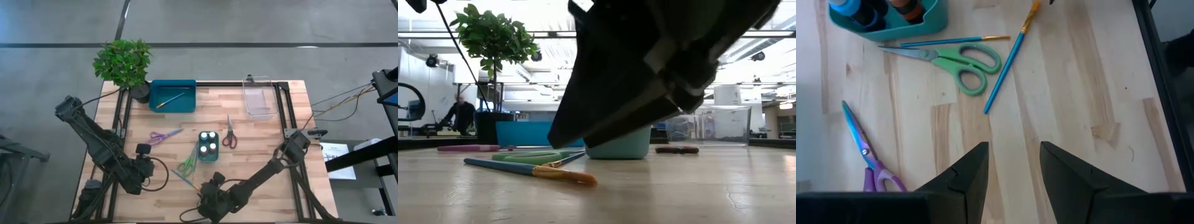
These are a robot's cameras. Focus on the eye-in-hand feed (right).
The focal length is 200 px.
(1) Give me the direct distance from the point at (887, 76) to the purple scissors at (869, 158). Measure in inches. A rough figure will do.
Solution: 5 inches
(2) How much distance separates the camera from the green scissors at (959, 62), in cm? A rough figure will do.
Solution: 30 centimeters
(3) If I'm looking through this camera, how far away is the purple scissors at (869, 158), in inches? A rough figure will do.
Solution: 11 inches
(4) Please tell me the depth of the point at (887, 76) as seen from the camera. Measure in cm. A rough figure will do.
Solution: 31 centimeters
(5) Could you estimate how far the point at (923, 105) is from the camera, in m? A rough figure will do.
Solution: 0.30 meters
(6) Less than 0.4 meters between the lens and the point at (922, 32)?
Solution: yes
